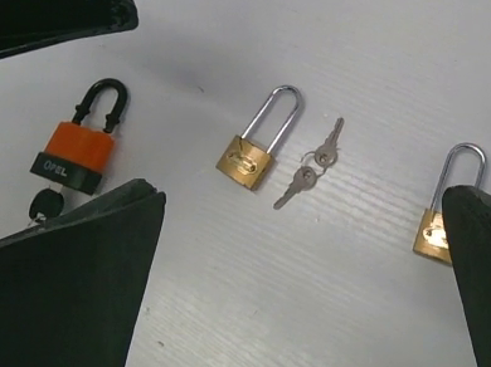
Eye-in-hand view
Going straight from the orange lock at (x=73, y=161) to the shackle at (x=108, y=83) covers 65 millimeters.
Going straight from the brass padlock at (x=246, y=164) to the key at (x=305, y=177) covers 39 millimeters.
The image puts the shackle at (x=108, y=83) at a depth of 364 millimeters.
